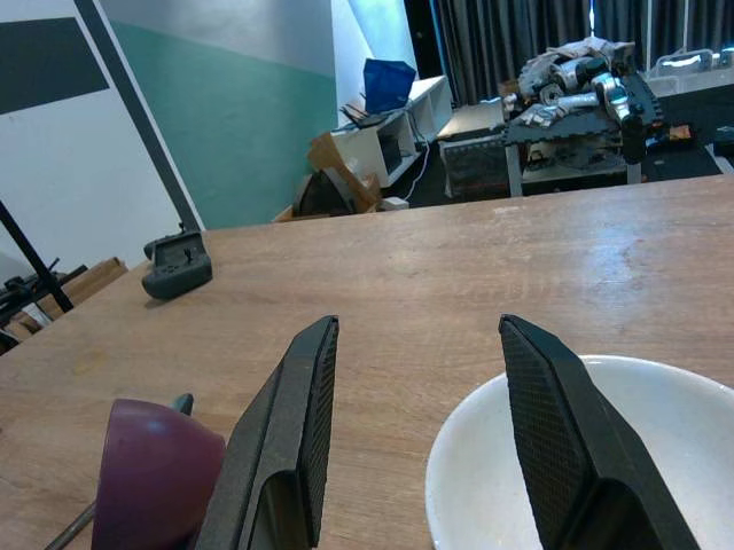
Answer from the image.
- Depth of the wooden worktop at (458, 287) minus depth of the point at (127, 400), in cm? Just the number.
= 20.5
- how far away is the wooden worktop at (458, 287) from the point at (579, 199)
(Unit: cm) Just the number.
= 20.8
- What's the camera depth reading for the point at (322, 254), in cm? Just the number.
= 58.7
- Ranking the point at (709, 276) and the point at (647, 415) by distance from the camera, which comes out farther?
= point at (709, 276)
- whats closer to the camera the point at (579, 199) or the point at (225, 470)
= point at (225, 470)
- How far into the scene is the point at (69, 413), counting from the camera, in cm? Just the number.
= 42.8
